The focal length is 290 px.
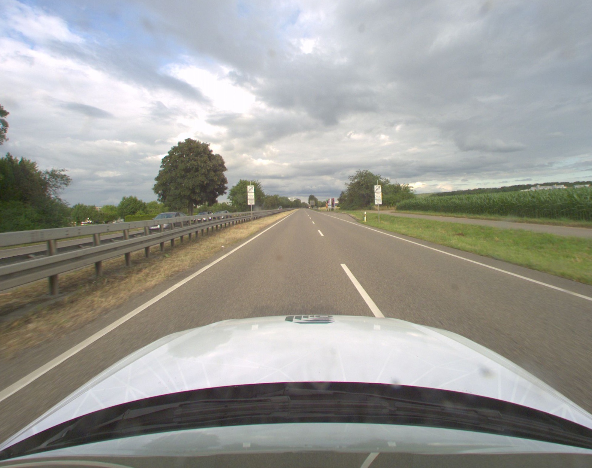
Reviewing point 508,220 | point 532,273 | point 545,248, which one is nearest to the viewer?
point 532,273

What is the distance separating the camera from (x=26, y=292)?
5.62 meters

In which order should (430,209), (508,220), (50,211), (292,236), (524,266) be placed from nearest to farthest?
(524,266) < (292,236) < (508,220) < (50,211) < (430,209)

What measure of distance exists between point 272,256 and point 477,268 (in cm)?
554

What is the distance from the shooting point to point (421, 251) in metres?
9.69

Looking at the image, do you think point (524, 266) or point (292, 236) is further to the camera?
point (292, 236)

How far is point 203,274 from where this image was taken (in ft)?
23.0

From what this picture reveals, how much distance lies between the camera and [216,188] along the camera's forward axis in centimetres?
4887

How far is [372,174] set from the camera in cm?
6815

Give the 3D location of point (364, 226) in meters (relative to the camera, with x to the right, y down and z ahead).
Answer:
(5.26, -0.62, 22.12)

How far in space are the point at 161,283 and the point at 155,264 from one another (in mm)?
2408

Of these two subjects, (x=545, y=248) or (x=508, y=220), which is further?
(x=508, y=220)

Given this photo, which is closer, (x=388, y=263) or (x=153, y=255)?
(x=388, y=263)

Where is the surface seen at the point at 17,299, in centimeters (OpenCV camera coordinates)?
(-466, 106, 517)

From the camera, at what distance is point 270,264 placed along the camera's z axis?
314 inches

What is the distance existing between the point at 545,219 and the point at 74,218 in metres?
33.4

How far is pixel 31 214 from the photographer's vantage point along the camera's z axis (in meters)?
20.2

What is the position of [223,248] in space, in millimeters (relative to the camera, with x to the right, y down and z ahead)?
(-2755, 511, 11252)

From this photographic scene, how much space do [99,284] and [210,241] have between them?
778cm

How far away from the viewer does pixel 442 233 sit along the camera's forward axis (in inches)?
638

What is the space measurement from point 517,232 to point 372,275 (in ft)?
35.9

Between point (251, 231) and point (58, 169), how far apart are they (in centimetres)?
1623

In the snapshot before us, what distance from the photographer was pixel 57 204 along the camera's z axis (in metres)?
22.3
